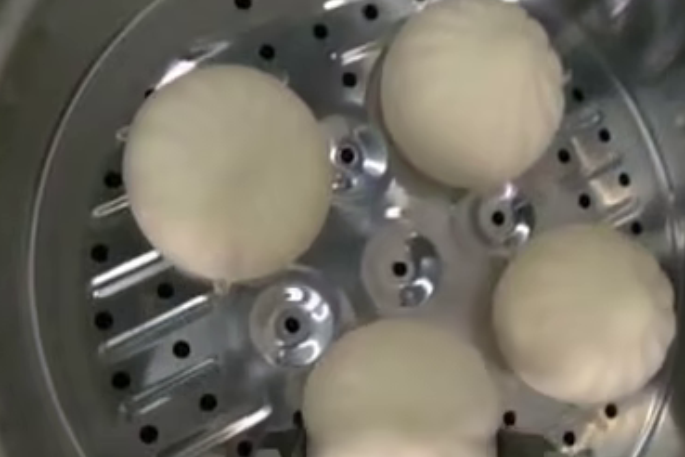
Query: Would a 4.2 centimeters slot accommodate the baozi widthwise? True or false?
Result: False.
Query: how far away is the baozi from the camera in this shot
Result: Around 20.3 centimeters.
